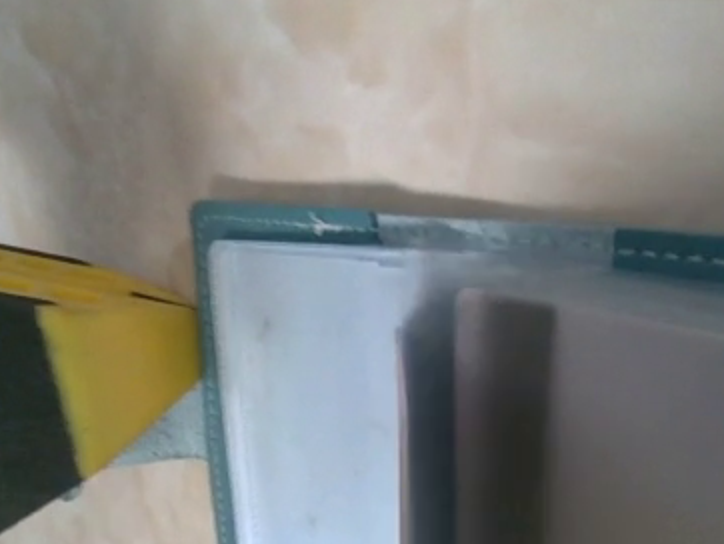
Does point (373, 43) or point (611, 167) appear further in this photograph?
point (373, 43)

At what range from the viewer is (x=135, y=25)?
0.19 m

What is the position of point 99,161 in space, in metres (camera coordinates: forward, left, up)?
(0.217, 0.070, 0.029)

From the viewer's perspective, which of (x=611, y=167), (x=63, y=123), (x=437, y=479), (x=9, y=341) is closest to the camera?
(x=611, y=167)

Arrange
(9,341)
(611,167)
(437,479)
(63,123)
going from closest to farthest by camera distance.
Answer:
(611,167)
(437,479)
(9,341)
(63,123)

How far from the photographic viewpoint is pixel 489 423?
11.8cm

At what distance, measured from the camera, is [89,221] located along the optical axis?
228mm

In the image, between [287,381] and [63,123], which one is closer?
[287,381]

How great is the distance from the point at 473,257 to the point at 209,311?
7.0 cm

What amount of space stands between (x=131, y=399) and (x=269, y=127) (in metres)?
0.06

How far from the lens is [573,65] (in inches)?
4.08

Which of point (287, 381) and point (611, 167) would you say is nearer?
point (611, 167)

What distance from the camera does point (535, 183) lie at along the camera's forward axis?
0.361 ft

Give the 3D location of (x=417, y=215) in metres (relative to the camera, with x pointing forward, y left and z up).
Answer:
(0.128, -0.009, 0.009)

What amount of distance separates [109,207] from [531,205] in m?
0.14

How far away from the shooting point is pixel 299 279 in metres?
0.14

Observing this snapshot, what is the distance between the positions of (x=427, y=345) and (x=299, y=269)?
31mm

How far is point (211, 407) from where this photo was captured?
0.569 feet

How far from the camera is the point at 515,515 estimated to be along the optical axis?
0.12 metres

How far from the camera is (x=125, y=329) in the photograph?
0.16 m

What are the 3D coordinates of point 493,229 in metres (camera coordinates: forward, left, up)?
(0.117, -0.019, 0.006)

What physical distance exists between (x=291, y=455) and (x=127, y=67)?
0.10 metres

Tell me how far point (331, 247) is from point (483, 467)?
0.05 m
